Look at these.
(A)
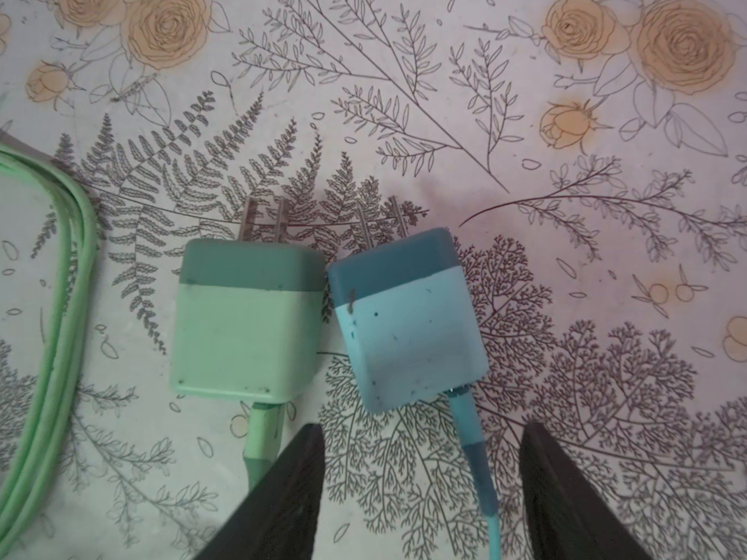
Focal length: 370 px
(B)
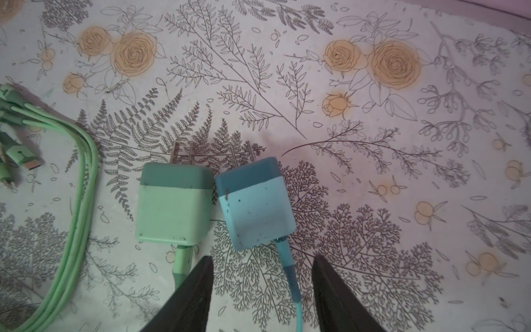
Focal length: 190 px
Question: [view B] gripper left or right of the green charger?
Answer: right

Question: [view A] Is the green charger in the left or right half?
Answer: left

